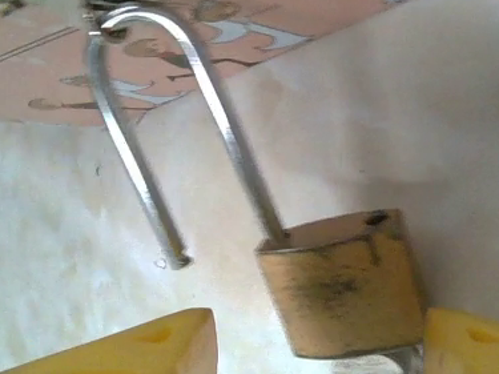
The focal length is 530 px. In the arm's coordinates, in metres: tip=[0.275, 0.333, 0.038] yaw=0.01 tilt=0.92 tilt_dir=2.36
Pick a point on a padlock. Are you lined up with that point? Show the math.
Padlock: at (345, 281)
Spot straight below the gripper: (353, 327)
Offset right in the image ≈ 0.000 m
Offset up in the image ≈ 0.009 m
Image right, in the arm's axes = (cos(yaw), sin(yaw)) = (cos(0.01), sin(0.01)) = (1.000, 0.010)
Image up, in the arm's axes = (-sin(yaw), cos(yaw)) = (-0.010, 1.000)
Move = offset right * image right + offset up * image up = 0.000 * (1.000, 0.010) + 0.009 * (-0.010, 1.000) = (0.000, 0.009) m
Goal = tip + move = (0.275, 0.333) + (0.000, 0.009) = (0.275, 0.342) m
Distance to move = sqrt(0.000^2 + 0.009^2) = 0.009 m
Lined up (within 0.02 m)? 0.009 < 0.02, so yes
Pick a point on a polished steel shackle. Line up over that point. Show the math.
Polished steel shackle: at (230, 139)
Spot straight below the gripper: (353, 327)
Offset right in the image ≈ -0.015 m
Offset up in the image ≈ 0.036 m
Image right, in the arm's axes = (cos(yaw), sin(yaw)) = (cos(0.01), sin(0.01)) = (1.000, 0.010)
Image up, in the arm's axes = (-sin(yaw), cos(yaw)) = (-0.010, 1.000)
Move = offset right * image right + offset up * image up = -0.015 * (1.000, 0.010) + 0.036 * (-0.010, 1.000) = (-0.015, 0.036) m
Goal = tip + move = (0.275, 0.333) + (-0.015, 0.036) = (0.260, 0.369) m
Distance to move = sqrt((-0.015)^2 + 0.036^2) = 0.039 m
Lined up to begin with (within 0.02 m)? 0.039 >= 0.02, so no
